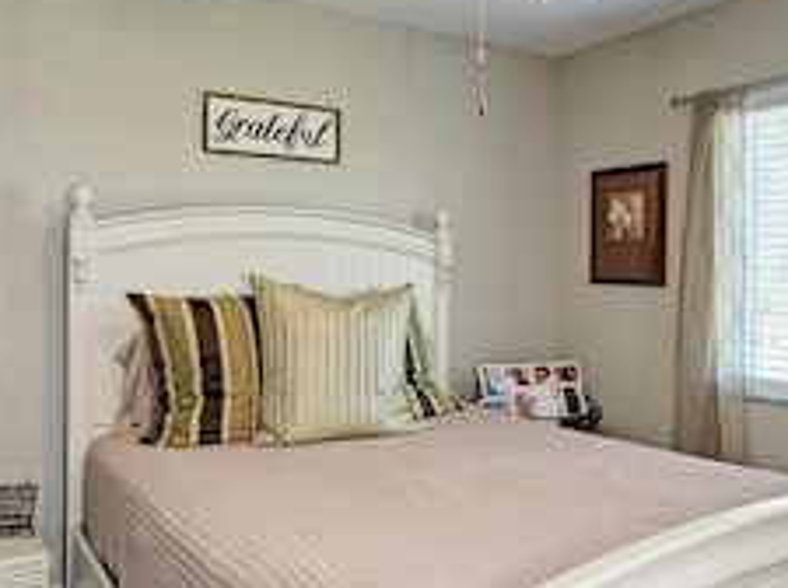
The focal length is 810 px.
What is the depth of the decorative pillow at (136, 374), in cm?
286.0
